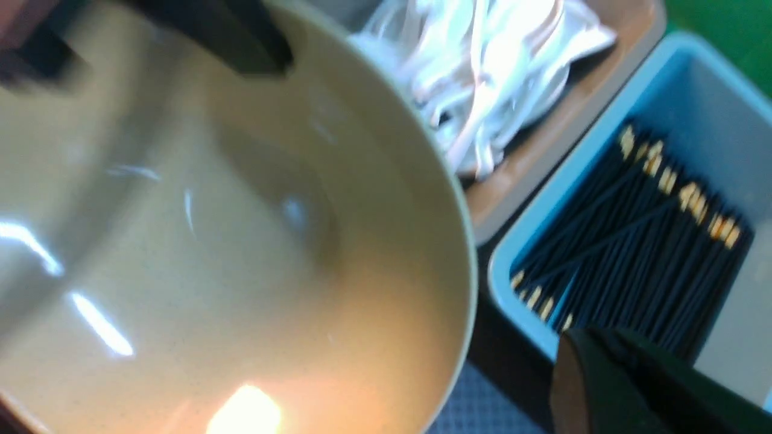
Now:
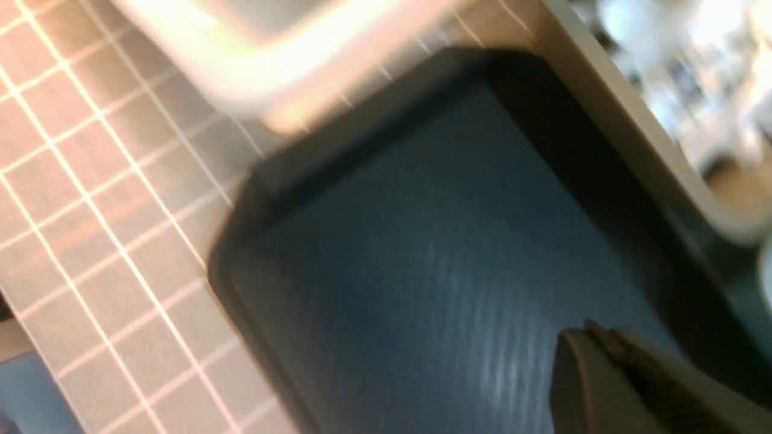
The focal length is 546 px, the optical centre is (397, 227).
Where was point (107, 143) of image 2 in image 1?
out of view
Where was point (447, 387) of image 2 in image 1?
out of view
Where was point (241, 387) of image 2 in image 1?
out of view
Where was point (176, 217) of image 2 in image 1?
out of view
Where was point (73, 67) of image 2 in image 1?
out of view
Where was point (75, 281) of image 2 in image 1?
out of view
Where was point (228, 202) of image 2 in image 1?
out of view
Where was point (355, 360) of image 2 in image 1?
out of view
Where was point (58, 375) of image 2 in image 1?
out of view
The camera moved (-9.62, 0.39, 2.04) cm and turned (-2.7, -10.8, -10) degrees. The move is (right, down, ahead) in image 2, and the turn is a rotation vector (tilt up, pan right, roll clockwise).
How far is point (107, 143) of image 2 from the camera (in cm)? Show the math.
In image 1: out of view, so can't triangulate
Estimated depth ~ 40.3 cm
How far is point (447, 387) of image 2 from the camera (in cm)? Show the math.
In image 1: out of view, so can't triangulate
Estimated depth ~ 39.2 cm
